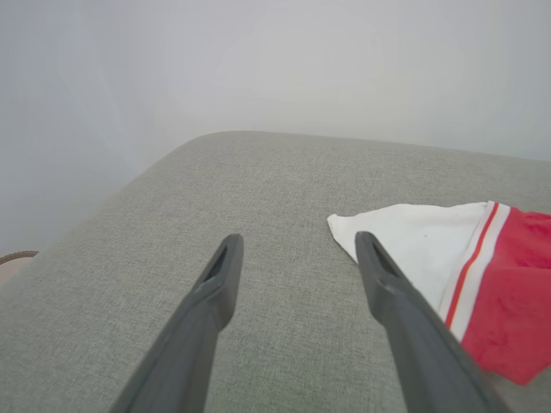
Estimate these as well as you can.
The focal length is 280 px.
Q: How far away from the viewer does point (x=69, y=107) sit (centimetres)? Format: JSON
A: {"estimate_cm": 66.7}
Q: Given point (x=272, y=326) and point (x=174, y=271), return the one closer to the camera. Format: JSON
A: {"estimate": "point (x=272, y=326)"}
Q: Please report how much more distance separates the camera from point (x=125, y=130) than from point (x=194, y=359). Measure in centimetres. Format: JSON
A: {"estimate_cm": 73.5}
